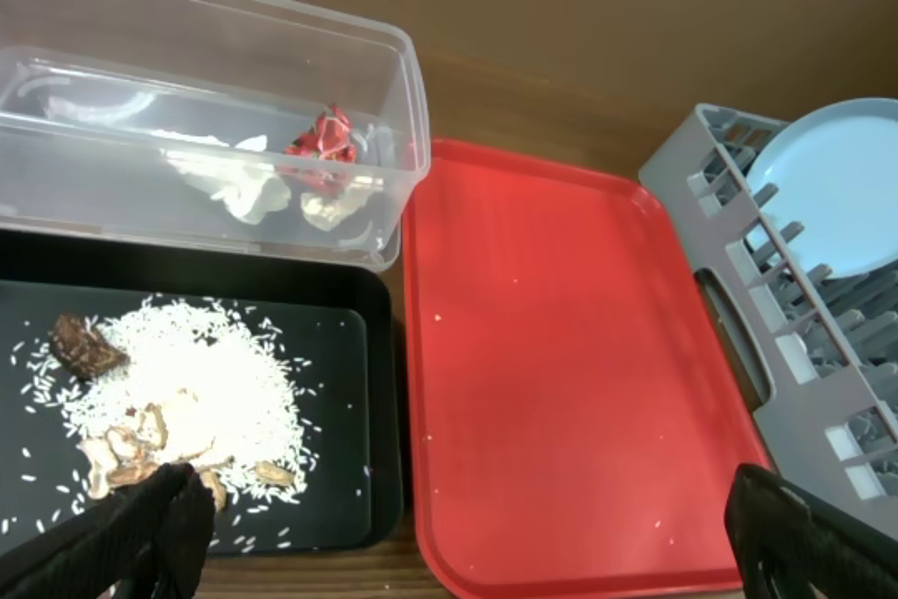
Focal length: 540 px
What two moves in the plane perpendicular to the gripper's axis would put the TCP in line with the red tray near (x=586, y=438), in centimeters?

8.8 centimeters right and 20.1 centimeters down.

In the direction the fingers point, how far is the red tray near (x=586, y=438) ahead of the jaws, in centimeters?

25.1 centimeters.

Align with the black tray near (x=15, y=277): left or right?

Left.

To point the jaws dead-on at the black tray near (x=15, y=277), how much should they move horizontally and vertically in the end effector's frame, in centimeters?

28.1 centimeters left and 6.0 centimeters down.

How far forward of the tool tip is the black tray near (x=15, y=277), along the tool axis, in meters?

0.231 meters.

